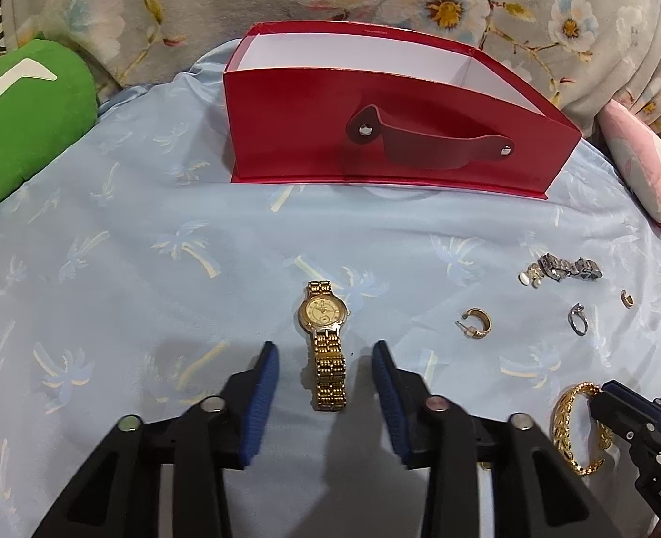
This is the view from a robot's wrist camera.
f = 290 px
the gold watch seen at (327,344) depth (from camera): 0.126 meters
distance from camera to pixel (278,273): 0.159 meters
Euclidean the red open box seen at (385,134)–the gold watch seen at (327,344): 0.126 meters
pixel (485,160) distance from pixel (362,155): 0.110 meters
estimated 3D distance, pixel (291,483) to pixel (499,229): 0.221 meters
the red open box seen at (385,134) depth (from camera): 0.165 meters
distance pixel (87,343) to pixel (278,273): 0.118 meters
